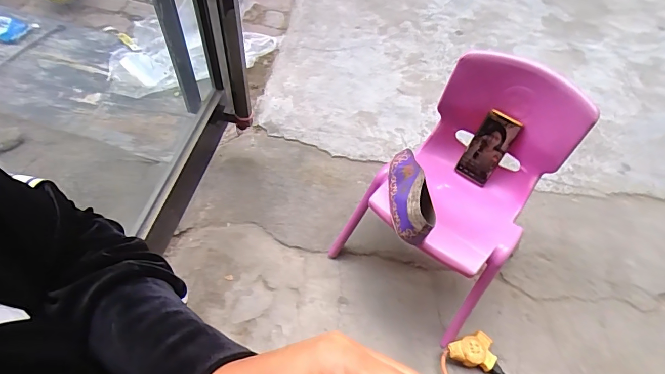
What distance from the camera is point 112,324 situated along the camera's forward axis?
0.252 m

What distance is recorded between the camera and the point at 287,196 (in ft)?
3.713

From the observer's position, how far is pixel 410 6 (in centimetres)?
159.2

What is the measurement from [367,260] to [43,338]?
2.754 ft

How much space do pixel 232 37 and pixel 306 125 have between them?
0.423 m

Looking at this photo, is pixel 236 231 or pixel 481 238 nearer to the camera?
pixel 481 238

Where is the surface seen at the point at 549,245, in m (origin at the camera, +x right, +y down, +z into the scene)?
(0.576, 0.154, 1.088)

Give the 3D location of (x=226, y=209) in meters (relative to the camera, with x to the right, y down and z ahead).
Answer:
(-0.292, 0.061, 1.097)

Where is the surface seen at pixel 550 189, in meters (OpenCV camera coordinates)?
(0.630, 0.005, 1.181)

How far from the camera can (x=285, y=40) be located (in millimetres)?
1512

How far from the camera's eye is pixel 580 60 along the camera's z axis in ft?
4.773

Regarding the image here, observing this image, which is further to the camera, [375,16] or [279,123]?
[375,16]

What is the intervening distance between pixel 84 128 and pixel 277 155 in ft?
2.065

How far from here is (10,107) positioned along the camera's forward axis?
4.211ft

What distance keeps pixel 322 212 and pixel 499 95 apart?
0.536 metres

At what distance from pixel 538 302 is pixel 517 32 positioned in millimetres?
1075

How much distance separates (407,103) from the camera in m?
1.346

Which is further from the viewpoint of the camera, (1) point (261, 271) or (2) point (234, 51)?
(2) point (234, 51)

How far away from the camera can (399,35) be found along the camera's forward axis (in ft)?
5.067

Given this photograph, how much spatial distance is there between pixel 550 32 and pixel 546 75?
1007 millimetres

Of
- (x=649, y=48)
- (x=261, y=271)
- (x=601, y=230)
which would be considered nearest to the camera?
(x=261, y=271)

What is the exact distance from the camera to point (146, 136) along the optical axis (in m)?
1.228

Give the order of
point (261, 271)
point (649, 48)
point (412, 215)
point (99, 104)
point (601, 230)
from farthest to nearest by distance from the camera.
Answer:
point (649, 48) > point (99, 104) > point (601, 230) > point (261, 271) > point (412, 215)
